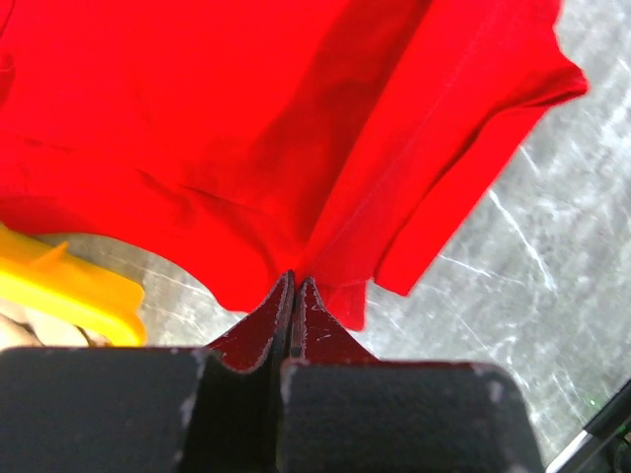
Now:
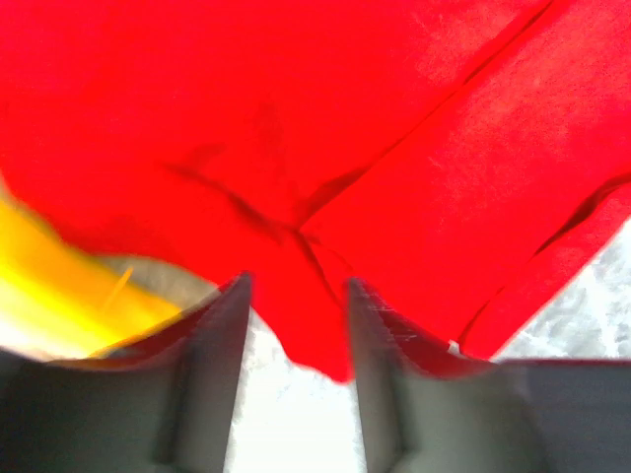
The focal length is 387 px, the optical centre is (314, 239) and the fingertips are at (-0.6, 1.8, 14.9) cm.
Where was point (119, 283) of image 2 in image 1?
[52, 253]
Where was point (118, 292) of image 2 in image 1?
[51, 259]
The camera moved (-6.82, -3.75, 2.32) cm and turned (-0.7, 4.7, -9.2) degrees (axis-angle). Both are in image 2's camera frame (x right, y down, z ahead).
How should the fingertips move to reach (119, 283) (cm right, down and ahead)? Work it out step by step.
Match in image 1: (52, 253)
Lens distortion: small
Without the rotation = (52, 253) rotated by (0.7, -4.7, 9.2) degrees = (5, 202)
Parallax in x = 5 - 119 = -114 px
Pixels from centre = 5 - 314 = -309 px
Depth = (focal length * move right - pixels from centre * move ahead) / parallax = (387 * (-6.82) - (-309) * 2.32) / (-114) = (-2639.34 - (-716.88)) / (-114) = -1922.46 / (-114) = 16.9 cm
Right of the camera = (x - centre x) * depth / focal length = (119 - 314) * 16.9 / 387 = -8.5 cm
Down from the camera = (y - centre y) * depth / focal length = (283 - 239) * 16.9 / 387 = 1.9 cm
Offset = (right, down, depth) - fingertips = (-8.5, 1.9, 16.9) - (-0.6, 1.8, 14.9) = (-7.9, 0.1, 2.0) cm
Between the fingers? no
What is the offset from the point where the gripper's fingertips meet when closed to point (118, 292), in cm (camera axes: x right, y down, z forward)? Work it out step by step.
Match in image 1: (51, 259)
Lens distortion: small
Without the rotation = (51, 259) rotated by (0.7, -4.7, 9.2) degrees = (2, 208)
Parallax in x = 2 - 118 = -116 px
Pixels from centre = 2 - 314 = -312 px
Depth = (focal length * move right - pixels from centre * move ahead) / parallax = (387 * (-6.82) - (-312) * 2.32) / (-116) = (-2639.34 - (-723.84)) / (-116) = -1915.5 / (-116) = 16.5 cm
Right of the camera = (x - centre x) * depth / focal length = (118 - 314) * 16.5 / 387 = -8.4 cm
Down from the camera = (y - centre y) * depth / focal length = (292 - 239) * 16.5 / 387 = 2.3 cm
Offset = (right, down, depth) - fingertips = (-8.4, 2.3, 16.5) - (-0.6, 1.8, 14.9) = (-7.8, 0.5, 1.6) cm
Between the fingers? no
